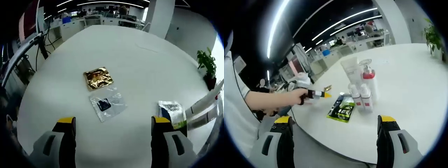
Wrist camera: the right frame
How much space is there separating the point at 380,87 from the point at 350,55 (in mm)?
897

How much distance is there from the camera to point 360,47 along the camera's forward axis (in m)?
2.08

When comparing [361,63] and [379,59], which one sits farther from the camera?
[379,59]

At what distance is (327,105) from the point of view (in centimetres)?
39.1

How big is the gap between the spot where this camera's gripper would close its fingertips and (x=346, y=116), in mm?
167

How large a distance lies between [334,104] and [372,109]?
0.19m

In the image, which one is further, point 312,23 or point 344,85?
point 312,23

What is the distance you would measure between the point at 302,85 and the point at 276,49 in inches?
32.72

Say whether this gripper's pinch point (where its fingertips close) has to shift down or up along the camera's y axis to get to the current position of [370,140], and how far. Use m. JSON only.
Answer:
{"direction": "down", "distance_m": 0.110}

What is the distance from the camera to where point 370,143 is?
0.479ft

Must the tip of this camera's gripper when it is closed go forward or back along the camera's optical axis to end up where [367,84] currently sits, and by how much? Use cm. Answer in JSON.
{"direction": "forward", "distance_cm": 8.5}

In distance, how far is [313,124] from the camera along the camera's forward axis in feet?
1.03

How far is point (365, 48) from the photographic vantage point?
2013 mm

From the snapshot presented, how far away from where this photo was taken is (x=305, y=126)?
0.32 m

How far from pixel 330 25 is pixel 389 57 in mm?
4444

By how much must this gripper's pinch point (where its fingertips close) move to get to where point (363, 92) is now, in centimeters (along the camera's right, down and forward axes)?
(6.9, -3.2, 7.1)

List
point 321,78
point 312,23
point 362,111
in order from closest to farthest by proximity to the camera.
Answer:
1. point 362,111
2. point 321,78
3. point 312,23

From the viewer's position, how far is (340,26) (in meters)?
3.53

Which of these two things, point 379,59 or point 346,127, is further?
point 379,59

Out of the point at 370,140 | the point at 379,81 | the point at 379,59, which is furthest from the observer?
the point at 379,59

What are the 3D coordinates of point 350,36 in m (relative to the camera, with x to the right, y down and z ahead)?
(1.032, -3.039, 3.965)

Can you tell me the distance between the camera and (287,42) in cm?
49.4

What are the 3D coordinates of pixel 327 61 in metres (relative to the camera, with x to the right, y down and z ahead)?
(-0.324, -0.991, 3.034)

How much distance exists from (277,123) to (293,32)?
13.251 feet

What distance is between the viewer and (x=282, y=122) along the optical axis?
0.241 feet

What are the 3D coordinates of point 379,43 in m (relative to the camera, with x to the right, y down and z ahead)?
(1.852, -1.715, 2.359)

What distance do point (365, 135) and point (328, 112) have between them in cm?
20.9
